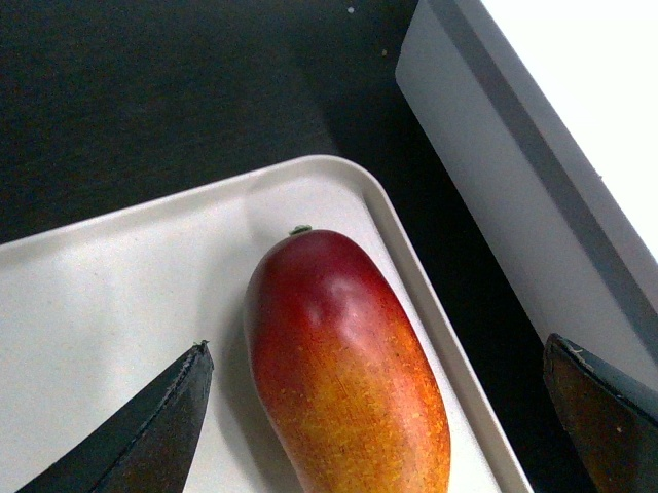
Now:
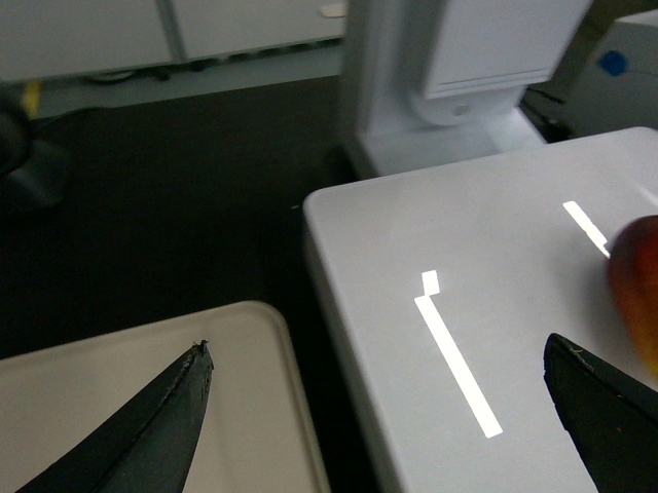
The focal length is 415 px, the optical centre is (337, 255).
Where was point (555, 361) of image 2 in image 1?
on the gripper
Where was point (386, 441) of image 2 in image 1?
out of view
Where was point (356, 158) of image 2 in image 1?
out of view
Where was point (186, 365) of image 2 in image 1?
on the gripper
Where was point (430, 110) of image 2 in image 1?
out of view
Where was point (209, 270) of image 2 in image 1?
[230, 109]
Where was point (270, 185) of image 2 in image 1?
out of view
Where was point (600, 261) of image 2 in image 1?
out of view
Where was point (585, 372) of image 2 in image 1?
on the gripper
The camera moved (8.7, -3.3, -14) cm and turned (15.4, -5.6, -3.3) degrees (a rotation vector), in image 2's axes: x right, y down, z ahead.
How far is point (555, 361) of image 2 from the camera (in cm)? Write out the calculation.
Match in image 1: it moves with the camera, so can't triangulate
Depth ≈ 9.5 cm
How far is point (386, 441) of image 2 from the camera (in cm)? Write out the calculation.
Match in image 1: out of view, so can't triangulate
Depth ≈ 22.7 cm
